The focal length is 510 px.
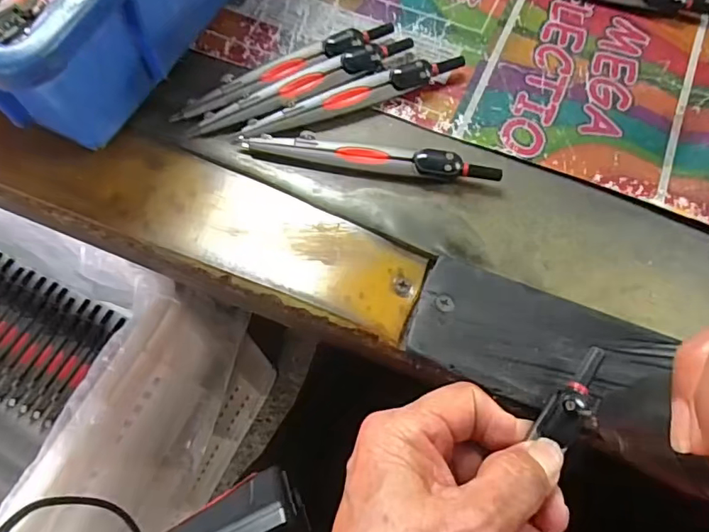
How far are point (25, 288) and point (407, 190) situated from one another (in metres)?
0.488

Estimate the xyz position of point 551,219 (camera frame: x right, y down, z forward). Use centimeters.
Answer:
(9.7, -2.3, 25.1)

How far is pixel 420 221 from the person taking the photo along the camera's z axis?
0.244 m

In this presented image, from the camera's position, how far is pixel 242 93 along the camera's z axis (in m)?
0.270

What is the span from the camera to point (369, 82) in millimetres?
273

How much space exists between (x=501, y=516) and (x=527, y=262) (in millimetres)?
121

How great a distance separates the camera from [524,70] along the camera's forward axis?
28.7cm

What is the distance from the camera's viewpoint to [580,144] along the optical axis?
267 mm

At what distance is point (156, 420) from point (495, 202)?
35.6cm

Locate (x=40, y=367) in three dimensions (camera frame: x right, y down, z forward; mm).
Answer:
(-325, 105, 524)

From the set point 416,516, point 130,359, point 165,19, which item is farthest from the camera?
point 130,359

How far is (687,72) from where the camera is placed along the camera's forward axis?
0.944 feet

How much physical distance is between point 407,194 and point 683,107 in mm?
164

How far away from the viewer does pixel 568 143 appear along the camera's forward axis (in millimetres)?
267

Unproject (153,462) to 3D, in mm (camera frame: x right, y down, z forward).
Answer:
(-182, 178, 459)

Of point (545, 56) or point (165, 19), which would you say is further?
point (545, 56)

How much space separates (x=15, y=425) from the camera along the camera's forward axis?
1.666 feet

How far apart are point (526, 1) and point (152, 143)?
9.31 inches

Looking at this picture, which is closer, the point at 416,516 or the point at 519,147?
the point at 416,516

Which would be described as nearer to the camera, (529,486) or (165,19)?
(529,486)

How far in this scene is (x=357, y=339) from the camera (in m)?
0.238

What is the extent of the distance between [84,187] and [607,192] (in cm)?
26.3

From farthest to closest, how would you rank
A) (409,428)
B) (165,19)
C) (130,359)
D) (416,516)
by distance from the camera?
(130,359)
(165,19)
(409,428)
(416,516)
